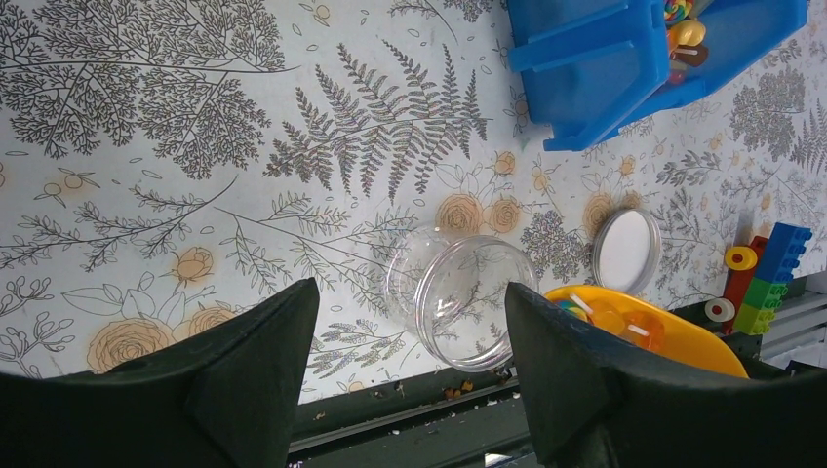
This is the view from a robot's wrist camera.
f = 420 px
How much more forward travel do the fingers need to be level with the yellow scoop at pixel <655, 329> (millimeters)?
24mm
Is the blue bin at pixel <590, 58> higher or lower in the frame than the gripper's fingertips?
Higher
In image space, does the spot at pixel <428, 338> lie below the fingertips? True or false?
True
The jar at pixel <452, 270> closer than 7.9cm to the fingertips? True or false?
False
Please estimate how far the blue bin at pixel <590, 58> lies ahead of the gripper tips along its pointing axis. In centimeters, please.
14.9cm
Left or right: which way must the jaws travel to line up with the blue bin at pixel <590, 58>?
Right
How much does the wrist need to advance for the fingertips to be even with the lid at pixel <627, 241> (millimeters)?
169mm
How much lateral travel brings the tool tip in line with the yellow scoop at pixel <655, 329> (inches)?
Right 5.1in
